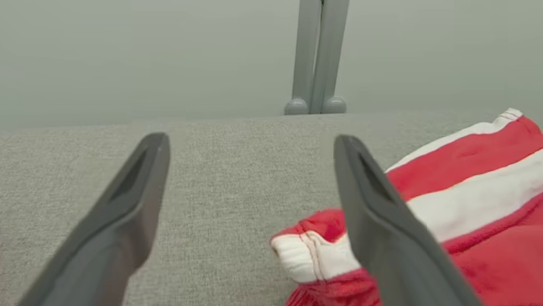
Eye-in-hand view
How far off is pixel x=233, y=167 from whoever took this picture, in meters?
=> 0.303 m
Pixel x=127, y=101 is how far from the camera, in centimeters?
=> 64.1 cm
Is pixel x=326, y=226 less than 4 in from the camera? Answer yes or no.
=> no
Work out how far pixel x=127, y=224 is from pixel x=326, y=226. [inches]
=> 4.9 in
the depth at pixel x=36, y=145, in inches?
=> 12.7 in
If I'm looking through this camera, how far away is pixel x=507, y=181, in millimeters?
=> 229 mm
